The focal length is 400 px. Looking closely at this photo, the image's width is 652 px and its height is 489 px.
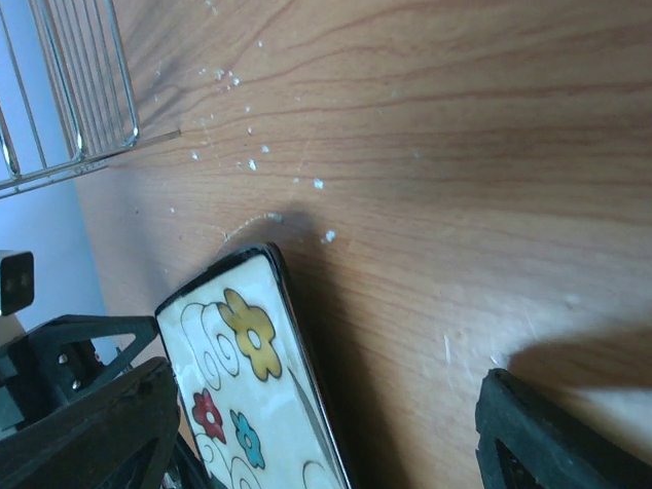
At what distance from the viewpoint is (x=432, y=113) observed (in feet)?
0.306

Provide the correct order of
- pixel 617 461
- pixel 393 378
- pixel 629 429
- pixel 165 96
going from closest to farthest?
1. pixel 617 461
2. pixel 629 429
3. pixel 393 378
4. pixel 165 96

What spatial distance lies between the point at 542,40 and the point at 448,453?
10.8 cm

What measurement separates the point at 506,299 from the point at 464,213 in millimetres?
22

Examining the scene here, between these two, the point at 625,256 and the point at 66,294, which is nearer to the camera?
the point at 625,256

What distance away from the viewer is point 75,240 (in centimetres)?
73.6

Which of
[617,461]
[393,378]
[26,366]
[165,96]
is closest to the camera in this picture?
[617,461]

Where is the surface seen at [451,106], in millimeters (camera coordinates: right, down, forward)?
(28, -31, 89)

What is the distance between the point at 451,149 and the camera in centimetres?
9.2

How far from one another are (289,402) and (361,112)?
0.365 ft

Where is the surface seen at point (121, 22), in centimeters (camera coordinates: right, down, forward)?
(-13.4, -14.7, 26.1)

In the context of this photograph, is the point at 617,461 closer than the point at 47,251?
Yes

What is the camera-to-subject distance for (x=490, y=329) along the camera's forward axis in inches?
3.76

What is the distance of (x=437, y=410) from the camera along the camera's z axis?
0.116 meters

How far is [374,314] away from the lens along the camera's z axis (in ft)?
0.420

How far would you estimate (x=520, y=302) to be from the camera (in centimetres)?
8.7

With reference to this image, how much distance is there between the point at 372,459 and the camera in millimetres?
150

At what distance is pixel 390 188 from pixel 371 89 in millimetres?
27

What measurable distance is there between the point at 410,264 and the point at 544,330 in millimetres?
37

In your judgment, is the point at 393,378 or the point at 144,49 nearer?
the point at 393,378

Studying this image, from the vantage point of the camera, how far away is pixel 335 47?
113 millimetres

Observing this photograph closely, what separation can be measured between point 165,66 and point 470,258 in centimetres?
20.2

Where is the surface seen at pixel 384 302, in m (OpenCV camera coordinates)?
(0.018, 0.018, 0.123)
